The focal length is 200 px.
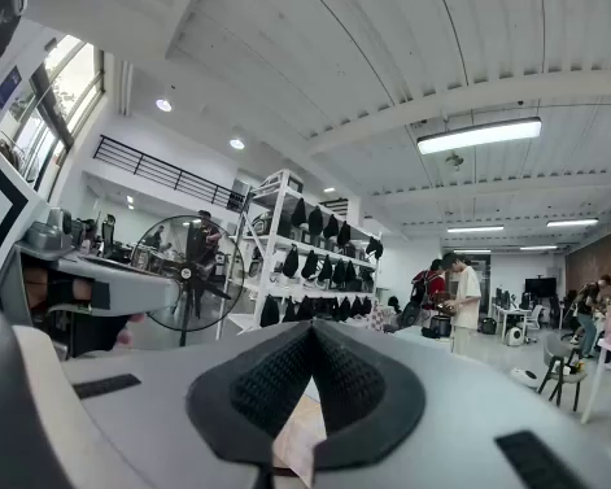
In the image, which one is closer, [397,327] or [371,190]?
[397,327]

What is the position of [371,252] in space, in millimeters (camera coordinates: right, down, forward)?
(958, 123, 2740)

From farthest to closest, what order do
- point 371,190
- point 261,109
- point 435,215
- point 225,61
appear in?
point 435,215 → point 371,190 → point 261,109 → point 225,61

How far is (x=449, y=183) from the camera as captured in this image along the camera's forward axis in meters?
2.755

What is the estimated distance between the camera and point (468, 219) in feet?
12.673

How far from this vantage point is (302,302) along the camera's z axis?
1742mm

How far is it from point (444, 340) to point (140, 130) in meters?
7.682

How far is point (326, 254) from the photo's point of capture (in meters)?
1.960

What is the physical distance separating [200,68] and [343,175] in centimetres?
253.1

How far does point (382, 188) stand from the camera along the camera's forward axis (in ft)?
11.591

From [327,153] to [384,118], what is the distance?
1.180 m

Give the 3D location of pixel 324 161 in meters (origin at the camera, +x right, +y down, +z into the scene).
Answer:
(0.292, -1.259, 2.773)

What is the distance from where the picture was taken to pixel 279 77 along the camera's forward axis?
59.42 inches

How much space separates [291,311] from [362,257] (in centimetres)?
166.5

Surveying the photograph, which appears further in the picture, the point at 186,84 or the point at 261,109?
the point at 261,109

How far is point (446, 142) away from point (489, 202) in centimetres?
269.8

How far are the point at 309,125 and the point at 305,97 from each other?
450mm

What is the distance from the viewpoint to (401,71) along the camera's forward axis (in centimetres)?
120.1

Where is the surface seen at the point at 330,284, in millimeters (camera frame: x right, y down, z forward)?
(295, 488, 2330)

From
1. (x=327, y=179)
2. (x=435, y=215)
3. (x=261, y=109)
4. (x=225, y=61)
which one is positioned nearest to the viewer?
(x=225, y=61)

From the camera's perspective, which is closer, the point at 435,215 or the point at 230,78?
the point at 230,78

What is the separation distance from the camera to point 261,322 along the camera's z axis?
1437mm

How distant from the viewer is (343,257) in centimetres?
219.7
